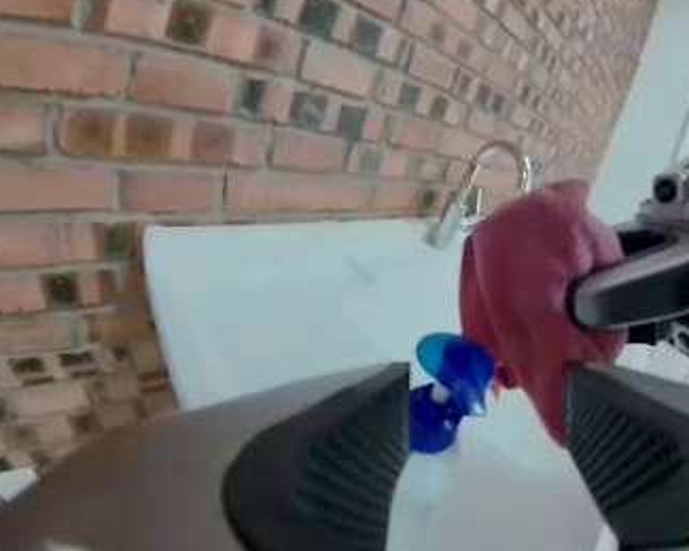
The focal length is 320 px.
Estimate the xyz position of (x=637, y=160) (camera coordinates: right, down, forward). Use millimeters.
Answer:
(1483, -578, 1108)

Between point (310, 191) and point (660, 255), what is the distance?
1.500ft

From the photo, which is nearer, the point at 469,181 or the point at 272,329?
the point at 272,329

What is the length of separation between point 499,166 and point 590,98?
0.639 metres

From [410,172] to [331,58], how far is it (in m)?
0.264

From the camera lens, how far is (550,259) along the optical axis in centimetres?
12.7

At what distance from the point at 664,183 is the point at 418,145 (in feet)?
1.531

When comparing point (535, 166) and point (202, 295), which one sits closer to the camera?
point (202, 295)

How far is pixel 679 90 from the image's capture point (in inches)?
32.90

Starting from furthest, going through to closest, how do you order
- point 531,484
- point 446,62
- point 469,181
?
1. point 469,181
2. point 446,62
3. point 531,484

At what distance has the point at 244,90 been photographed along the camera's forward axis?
0.365 metres

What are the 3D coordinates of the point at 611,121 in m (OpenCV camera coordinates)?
(1.292, -0.767, 1.088)

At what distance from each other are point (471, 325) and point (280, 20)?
1.297 feet

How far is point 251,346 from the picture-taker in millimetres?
358

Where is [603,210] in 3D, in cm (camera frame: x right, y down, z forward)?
(136.4, -31.6, 130.8)

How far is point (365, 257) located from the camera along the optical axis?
0.559 m

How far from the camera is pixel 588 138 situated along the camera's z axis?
100.6 centimetres

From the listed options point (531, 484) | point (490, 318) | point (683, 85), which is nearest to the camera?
point (490, 318)

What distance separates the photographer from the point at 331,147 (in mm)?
470

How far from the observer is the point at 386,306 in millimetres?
471

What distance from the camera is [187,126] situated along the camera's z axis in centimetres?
35.9

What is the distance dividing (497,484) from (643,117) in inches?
73.88
